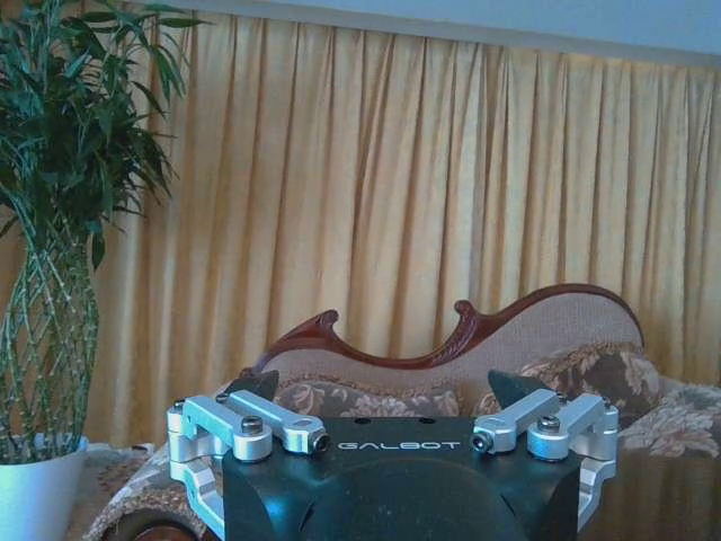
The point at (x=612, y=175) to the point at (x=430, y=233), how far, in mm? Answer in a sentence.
Going straight from the point at (x=612, y=175) to the point at (x=430, y=233) covers 1099 mm.
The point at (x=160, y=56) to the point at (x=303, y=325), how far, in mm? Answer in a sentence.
Going straight from the point at (x=160, y=56) to the point at (x=303, y=325) covers 1261 mm.
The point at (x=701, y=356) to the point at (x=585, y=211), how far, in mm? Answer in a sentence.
Going straight from the point at (x=701, y=356) to the point at (x=585, y=211) covers 1089 mm.
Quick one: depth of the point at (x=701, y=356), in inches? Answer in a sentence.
The distance between the lens and the point at (x=701, y=356) is 99.9 in.
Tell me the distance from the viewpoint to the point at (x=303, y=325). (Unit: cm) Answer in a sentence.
From the viewpoint of this photo, the point at (x=303, y=325) is 182.6 cm away.
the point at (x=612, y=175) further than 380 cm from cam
no
